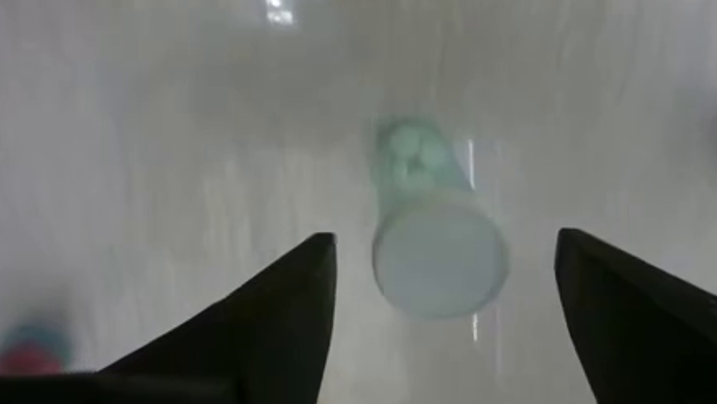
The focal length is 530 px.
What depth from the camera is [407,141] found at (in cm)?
14.7

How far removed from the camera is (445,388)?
0.191 metres

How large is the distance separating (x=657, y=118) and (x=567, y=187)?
0.034 meters

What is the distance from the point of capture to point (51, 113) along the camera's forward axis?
5.87 inches

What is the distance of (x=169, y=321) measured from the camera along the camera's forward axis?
17.6 cm

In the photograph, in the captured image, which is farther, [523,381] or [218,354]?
[523,381]

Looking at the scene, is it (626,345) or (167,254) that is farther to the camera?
(167,254)

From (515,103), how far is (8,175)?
0.144 m

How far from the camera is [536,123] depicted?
0.153 metres

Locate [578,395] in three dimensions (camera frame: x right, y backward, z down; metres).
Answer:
(0.082, -0.194, 0.072)

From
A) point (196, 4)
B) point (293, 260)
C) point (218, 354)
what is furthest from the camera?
point (196, 4)

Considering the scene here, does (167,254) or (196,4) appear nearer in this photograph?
(196,4)

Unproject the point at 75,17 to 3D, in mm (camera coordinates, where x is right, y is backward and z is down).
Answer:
(-72, -139, -47)

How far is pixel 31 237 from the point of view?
16.4cm

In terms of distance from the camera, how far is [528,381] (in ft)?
0.627

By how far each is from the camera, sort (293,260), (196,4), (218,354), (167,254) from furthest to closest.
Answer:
(167,254), (196,4), (293,260), (218,354)

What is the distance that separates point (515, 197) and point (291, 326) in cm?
10.4

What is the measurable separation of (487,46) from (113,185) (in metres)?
0.113

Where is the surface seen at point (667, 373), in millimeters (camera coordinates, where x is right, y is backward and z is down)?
(43, -71, 24)

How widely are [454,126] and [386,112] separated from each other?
21 mm

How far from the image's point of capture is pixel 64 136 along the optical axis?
15.2 centimetres

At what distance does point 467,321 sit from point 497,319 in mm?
10

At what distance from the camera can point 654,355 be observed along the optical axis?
0.243ft
